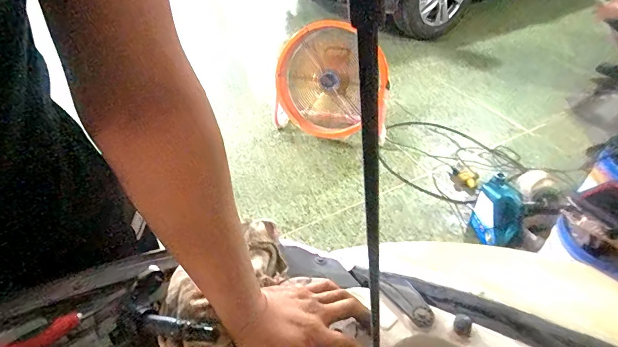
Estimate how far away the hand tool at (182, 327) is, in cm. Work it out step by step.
Opposite edges: (138, 317), (219, 337)
Actual size parallel to the image plane ≈ 9.6 cm
Size in the image = √((219 − 138)² + (337 − 317)²) = 83 px
Focal length ≈ 380 px
Distance from the camera = focal length × actual size / size in the image = 380 × 9.6 / 83 = 44.0 cm
